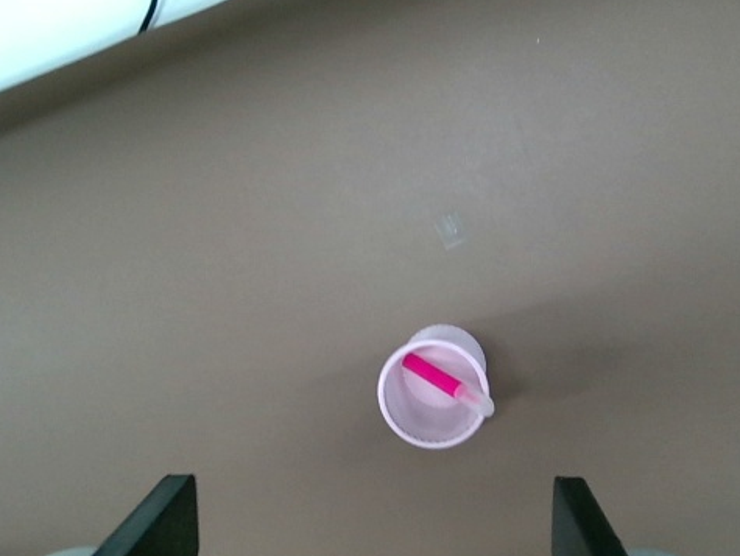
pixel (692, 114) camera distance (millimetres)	508
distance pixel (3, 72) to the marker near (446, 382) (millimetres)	539
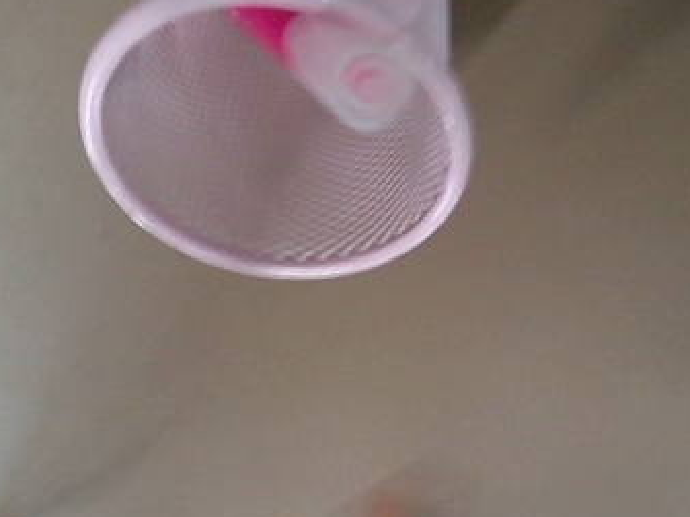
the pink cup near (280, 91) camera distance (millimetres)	246
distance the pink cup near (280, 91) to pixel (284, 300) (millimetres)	169
